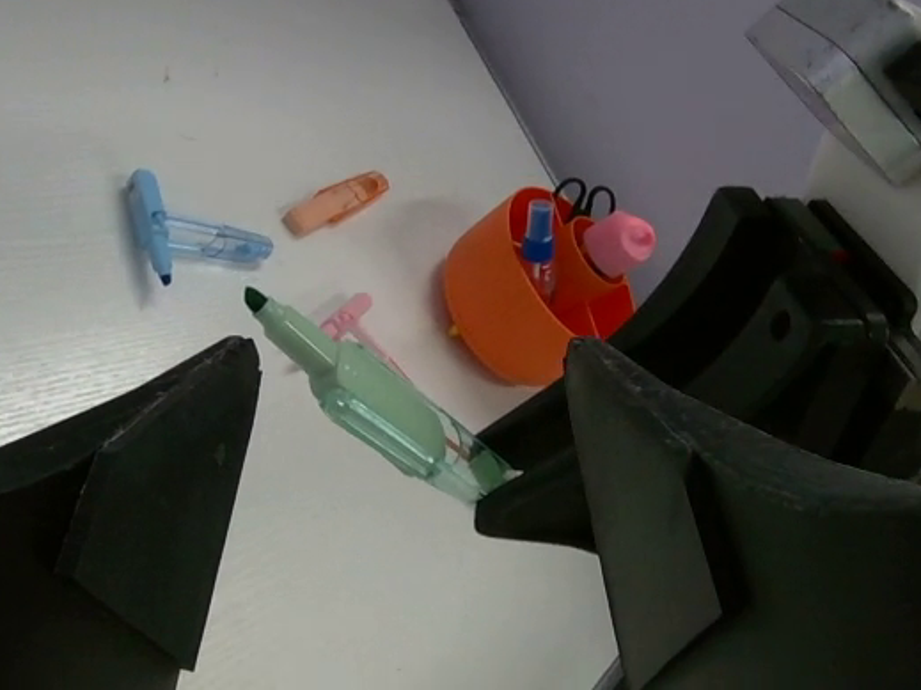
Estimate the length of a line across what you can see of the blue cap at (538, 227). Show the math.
Physical span: about 4.5 cm
Edge pixels: (538, 199), (538, 263)
Span in pixels = 263 - 199 = 64 px
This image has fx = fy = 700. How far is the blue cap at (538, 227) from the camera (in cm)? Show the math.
Depth = focal length * physical span / span in pixels = 700 * 4.5 / 64 = 49.2 cm
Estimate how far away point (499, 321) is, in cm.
50.7
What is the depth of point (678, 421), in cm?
9.4
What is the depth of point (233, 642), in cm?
32.8
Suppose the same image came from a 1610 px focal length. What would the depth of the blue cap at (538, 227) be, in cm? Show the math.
Depth = focal length * physical span / span in pixels = 1610 * 4.5 / 64 = 113.2 cm
